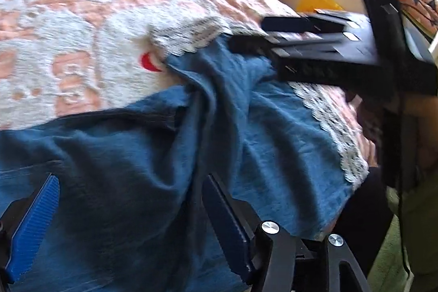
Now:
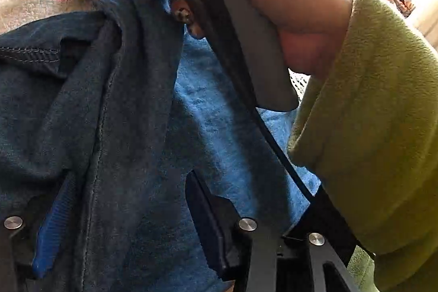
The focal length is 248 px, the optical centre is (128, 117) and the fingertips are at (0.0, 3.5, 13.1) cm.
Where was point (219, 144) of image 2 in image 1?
[268, 171]
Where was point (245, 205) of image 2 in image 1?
[286, 213]
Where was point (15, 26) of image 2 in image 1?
[132, 95]
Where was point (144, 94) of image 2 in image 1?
[226, 141]
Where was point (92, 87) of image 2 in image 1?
[192, 137]
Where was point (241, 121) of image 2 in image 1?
[283, 155]
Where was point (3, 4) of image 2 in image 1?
[114, 75]
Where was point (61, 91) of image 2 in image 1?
[175, 141]
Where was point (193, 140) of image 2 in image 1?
[254, 169]
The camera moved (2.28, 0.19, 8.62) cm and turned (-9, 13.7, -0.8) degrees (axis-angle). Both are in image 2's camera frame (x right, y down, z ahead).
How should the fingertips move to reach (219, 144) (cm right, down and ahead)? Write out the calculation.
Match in image 1: (268, 171)
Lens distortion: too large to triangulate
Depth ≈ 14.7 cm
Right of the camera ≈ 5.7 cm
Down from the camera ≈ 1.7 cm
From the fingertips = (right, down, depth) − fingertips = (5.7, 1.7, 14.7) − (0.0, 3.5, 13.1) = (5.7, -1.8, 1.6) cm
Would the fingertips close on that exact spot? no
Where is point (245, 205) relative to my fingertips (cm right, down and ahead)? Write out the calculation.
Match in image 1: (286, 213)
Lens distortion: too large to triangulate
Depth ≈ 13.2 cm
Right of the camera ≈ 7.1 cm
Down from the camera ≈ 5.4 cm
From the fingertips = (right, down, depth) − fingertips = (7.1, 5.4, 13.2) − (0.0, 3.5, 13.1) = (7.1, 1.9, 0.1) cm
Would the fingertips close on that exact spot? no
